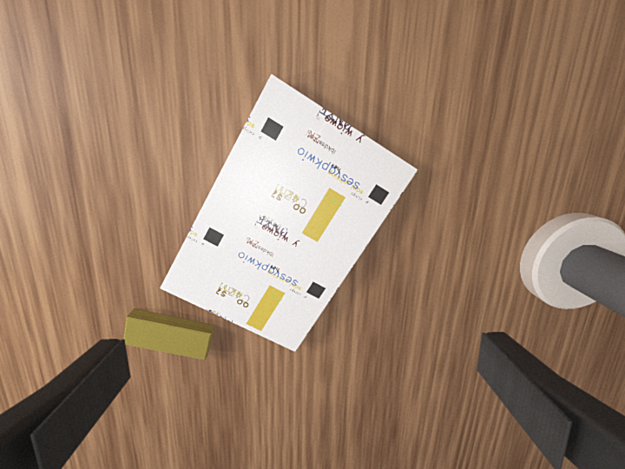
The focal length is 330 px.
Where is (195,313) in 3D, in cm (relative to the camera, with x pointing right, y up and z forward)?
(-11.0, -7.5, 31.3)

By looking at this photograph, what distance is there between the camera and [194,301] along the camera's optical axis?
0.291 metres

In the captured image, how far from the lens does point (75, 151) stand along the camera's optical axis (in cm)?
26.4

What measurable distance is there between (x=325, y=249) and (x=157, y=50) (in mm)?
199

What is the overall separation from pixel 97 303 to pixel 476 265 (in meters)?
0.355

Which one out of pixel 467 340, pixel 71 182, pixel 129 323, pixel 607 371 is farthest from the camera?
pixel 607 371

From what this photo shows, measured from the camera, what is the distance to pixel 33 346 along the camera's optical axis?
0.313 m

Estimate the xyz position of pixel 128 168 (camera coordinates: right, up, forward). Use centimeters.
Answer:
(-14.9, 5.4, 27.0)

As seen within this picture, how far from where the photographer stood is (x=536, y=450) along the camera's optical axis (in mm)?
392

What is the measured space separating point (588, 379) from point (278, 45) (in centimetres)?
46.1

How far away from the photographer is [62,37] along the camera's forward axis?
0.241m

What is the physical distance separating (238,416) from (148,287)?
16.9 cm

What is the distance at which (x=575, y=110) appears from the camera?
277mm

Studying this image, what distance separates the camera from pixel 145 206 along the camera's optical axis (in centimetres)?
28.0

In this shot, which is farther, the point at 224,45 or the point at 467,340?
the point at 467,340

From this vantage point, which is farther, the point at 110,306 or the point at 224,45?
the point at 110,306

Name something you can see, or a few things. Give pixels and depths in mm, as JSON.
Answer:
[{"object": "book", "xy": [286, 217], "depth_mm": 273}, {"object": "block", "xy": [167, 333], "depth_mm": 300}]

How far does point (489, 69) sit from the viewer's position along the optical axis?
26.4cm
